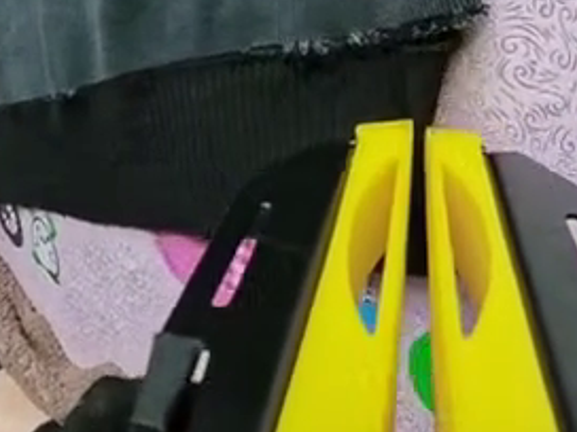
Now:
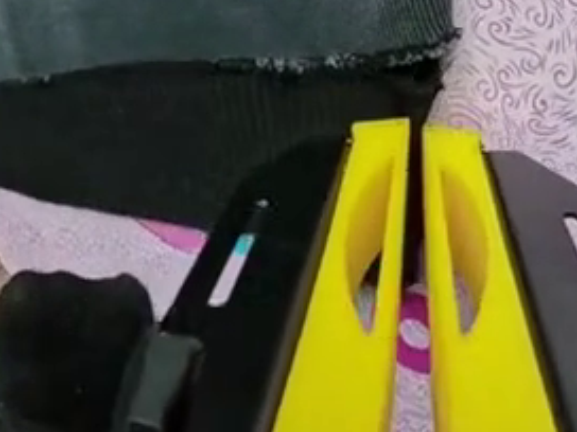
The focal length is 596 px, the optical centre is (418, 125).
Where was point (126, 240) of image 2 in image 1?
hidden
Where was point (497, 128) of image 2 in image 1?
out of view
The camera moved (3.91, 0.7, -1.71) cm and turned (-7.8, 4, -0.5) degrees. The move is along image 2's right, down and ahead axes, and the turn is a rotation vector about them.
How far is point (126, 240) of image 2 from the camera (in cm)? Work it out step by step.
In image 1: hidden, so can't triangulate
Depth by eye ≈ 30.3 cm
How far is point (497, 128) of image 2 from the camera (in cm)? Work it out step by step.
In image 1: out of view, so can't triangulate
Depth by eye ≈ 18.3 cm
